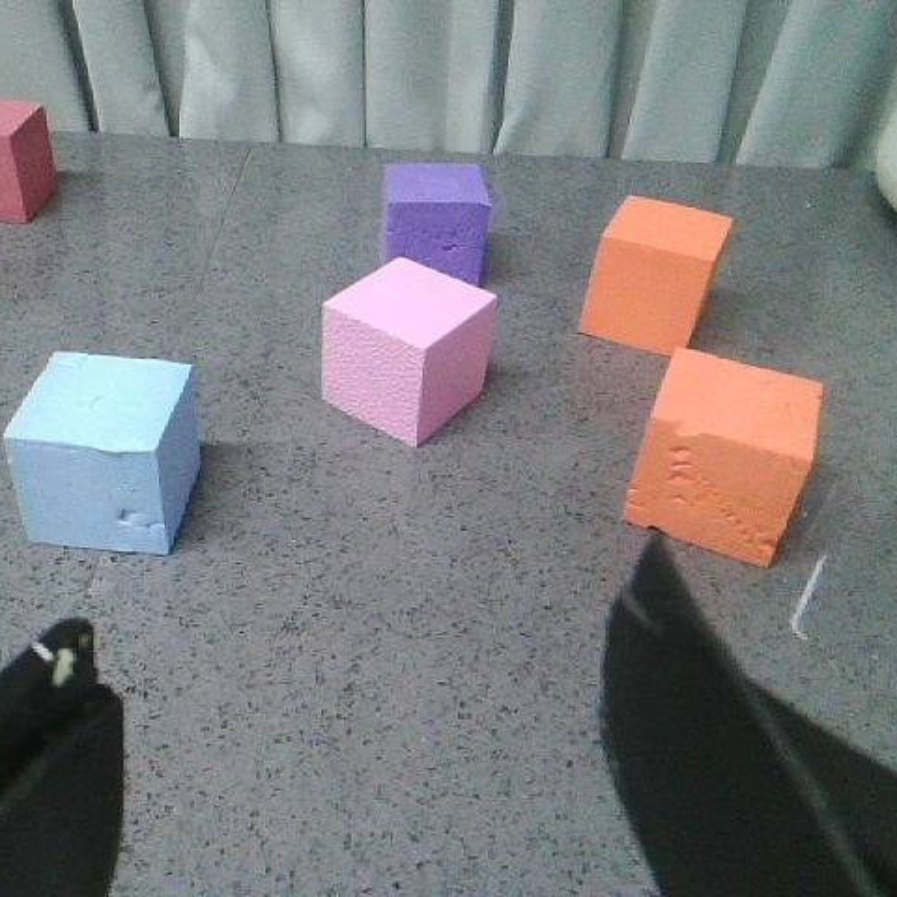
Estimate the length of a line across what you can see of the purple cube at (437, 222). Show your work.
Actual size ≈ 6.1 cm
Endpoints: (383, 220), (487, 225)
Size in pixels = √((487 − 383)² + (225 − 220)²) = 104 px
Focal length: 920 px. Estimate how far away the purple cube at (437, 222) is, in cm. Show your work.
Depth = focal length × actual size / size in pixels = 920 × 6.1 / 104 = 54.0 cm
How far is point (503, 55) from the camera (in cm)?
70.1
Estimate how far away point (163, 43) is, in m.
0.72
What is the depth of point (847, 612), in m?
0.38
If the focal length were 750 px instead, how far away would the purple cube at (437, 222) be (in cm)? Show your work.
Depth = focal length × actual size / size in pixels = 750 × 6.1 / 104 = 44.0 cm
